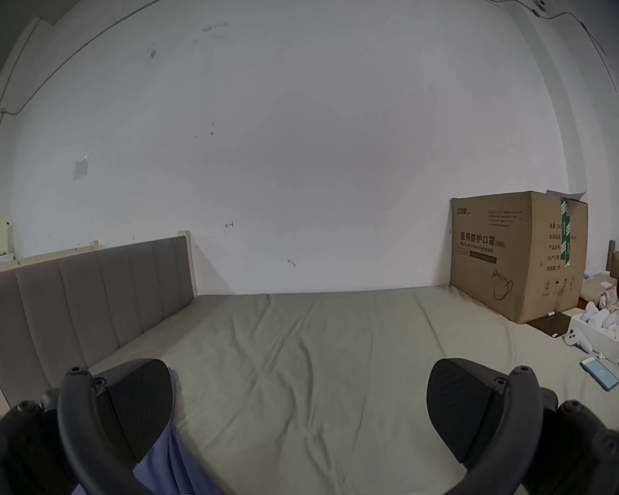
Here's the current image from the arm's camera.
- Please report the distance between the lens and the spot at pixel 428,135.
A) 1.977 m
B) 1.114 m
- B)
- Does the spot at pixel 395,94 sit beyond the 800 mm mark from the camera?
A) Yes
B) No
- A)
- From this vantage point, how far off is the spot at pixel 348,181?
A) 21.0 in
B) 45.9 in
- B)
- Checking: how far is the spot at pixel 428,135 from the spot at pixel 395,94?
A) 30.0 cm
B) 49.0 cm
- A)
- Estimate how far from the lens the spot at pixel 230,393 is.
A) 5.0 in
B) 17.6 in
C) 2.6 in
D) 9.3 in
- B)
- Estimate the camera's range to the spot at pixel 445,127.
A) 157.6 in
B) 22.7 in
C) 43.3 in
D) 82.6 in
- C)
